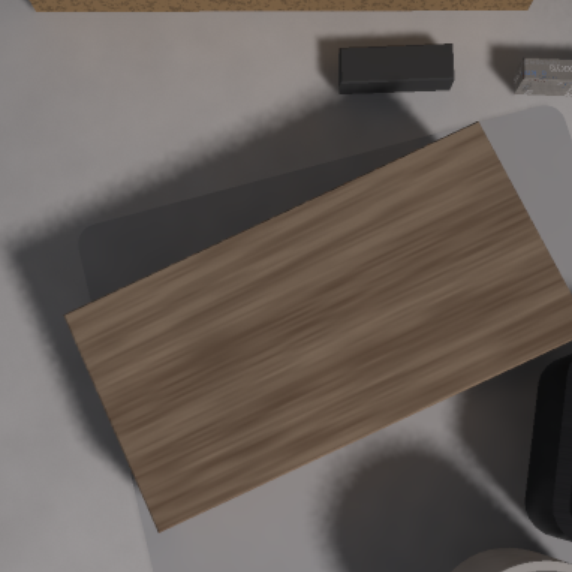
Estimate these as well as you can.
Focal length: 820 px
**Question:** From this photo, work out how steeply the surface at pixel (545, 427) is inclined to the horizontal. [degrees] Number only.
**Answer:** 90

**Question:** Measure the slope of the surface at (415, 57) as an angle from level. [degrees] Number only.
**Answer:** 0

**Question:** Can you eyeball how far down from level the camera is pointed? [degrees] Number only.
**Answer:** 78

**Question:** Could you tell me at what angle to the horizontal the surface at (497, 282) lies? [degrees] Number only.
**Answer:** 0

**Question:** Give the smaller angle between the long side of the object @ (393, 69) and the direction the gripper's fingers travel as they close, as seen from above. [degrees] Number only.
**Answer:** 1

